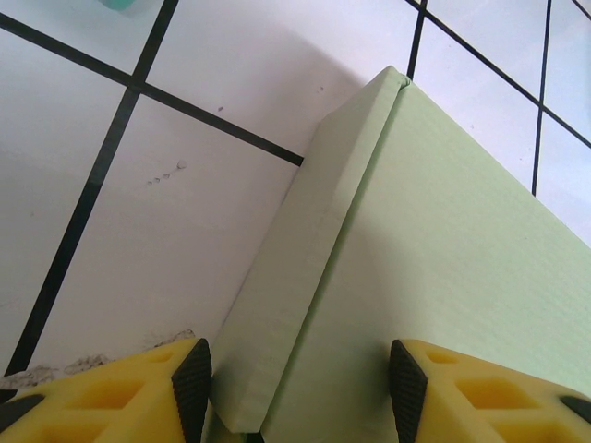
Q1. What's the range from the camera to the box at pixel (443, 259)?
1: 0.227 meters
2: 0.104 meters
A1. 2

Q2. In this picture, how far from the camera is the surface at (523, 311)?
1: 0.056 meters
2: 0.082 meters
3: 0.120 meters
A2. 3

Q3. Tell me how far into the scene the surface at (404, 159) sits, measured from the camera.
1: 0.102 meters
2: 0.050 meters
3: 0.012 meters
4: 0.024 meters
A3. 1

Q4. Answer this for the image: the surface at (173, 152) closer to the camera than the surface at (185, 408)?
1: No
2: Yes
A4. 1

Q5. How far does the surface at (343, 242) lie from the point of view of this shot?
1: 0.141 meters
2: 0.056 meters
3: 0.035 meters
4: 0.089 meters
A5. 4

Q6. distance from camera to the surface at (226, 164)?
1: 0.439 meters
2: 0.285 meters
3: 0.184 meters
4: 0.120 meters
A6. 4

